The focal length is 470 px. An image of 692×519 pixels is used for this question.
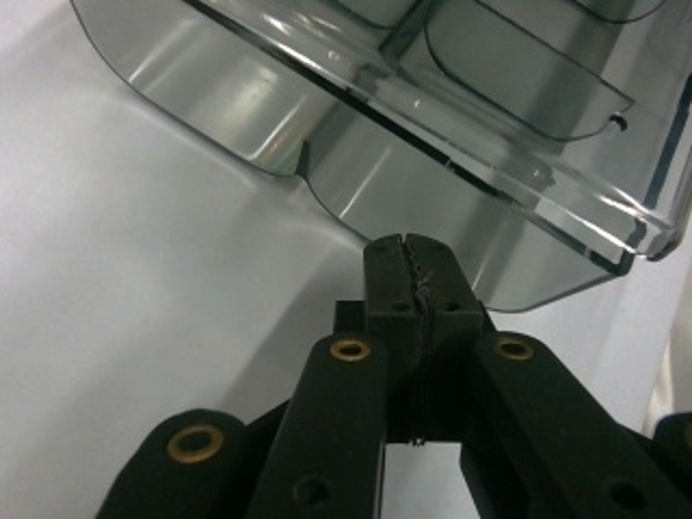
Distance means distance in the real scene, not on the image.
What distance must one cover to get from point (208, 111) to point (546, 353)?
9.4 centimetres

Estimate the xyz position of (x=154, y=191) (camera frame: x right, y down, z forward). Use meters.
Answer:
(-0.046, -0.016, 0.115)

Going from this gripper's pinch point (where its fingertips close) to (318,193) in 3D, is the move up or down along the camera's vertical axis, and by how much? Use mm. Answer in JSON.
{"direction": "up", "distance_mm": 24}

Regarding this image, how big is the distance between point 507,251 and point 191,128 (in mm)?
84

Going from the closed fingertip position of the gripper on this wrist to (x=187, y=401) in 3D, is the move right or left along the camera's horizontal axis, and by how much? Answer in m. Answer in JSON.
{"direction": "left", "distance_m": 0.047}

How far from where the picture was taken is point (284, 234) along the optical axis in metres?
0.12

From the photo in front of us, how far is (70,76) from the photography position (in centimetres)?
12.1

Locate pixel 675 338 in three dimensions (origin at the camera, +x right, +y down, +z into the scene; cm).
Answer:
(13.0, 3.1, 17.9)

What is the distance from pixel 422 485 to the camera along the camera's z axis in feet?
0.34

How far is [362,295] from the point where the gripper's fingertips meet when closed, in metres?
0.009

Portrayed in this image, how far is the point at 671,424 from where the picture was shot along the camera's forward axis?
59mm

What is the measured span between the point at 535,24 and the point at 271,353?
137 mm

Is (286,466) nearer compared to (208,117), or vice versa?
(286,466)

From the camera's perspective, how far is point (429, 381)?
7.7 centimetres

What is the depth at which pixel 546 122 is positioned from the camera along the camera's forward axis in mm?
136

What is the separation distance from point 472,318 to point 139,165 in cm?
8.8

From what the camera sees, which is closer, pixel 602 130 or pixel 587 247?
pixel 587 247

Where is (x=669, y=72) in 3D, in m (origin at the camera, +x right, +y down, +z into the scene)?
(0.077, -0.044, 0.108)

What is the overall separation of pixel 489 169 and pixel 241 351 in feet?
0.22

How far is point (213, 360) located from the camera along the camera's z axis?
4.12 inches

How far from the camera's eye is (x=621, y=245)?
0.08 metres

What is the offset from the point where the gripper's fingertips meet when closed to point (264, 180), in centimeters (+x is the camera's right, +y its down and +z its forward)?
(-3.3, -2.8, 0.7)

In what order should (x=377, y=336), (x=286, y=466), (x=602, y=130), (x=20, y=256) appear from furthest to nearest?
(x=602, y=130) → (x=20, y=256) → (x=377, y=336) → (x=286, y=466)

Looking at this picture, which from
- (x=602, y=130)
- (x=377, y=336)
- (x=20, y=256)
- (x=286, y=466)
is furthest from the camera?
(x=602, y=130)

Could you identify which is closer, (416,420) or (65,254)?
(416,420)

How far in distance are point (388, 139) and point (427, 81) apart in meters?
0.07

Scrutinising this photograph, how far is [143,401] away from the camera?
0.327ft
